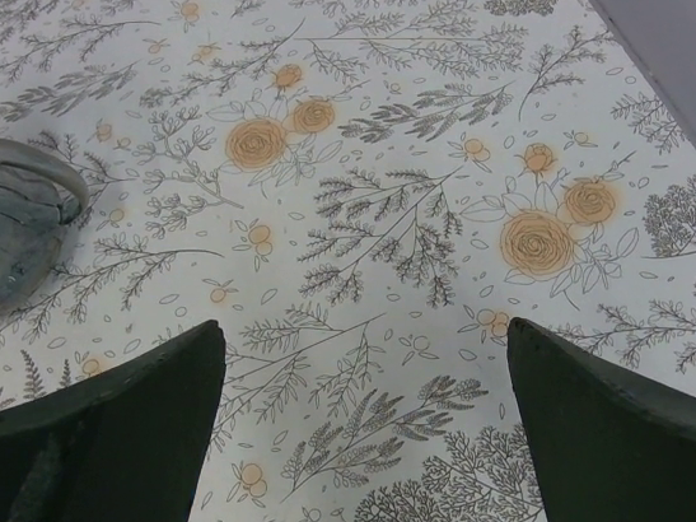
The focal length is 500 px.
Say the depth of the spot at 171,19. around 37.7cm
Say the depth of the spot at 233,54. around 35.5cm
Say the depth of the spot at 573,225. around 27.3cm
